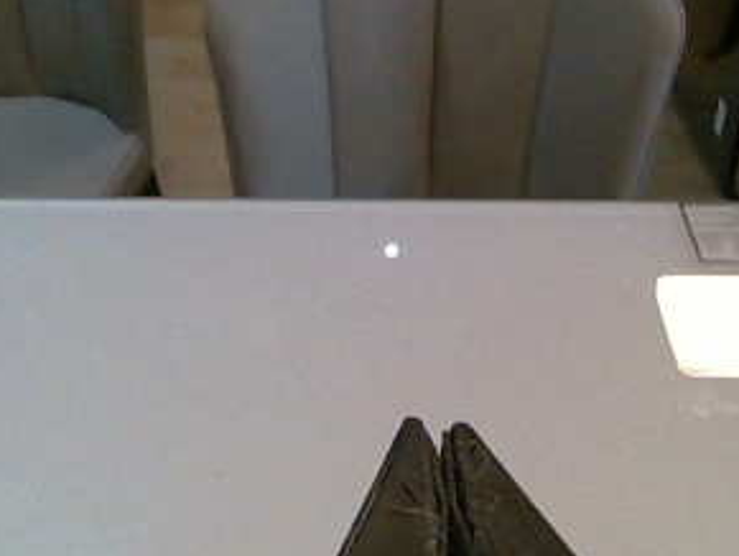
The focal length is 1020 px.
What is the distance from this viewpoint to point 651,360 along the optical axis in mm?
652

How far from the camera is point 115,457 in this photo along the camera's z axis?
584 mm

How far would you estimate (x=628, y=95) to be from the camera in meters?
0.943

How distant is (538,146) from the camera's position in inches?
40.13

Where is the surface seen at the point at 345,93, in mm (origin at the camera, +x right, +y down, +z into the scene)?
(-24, -185, 1008)

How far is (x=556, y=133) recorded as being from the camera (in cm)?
100.4

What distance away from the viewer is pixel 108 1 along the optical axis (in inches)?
49.48

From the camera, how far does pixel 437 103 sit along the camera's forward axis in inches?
40.66

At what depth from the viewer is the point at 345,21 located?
0.986 meters

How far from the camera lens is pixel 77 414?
612 mm
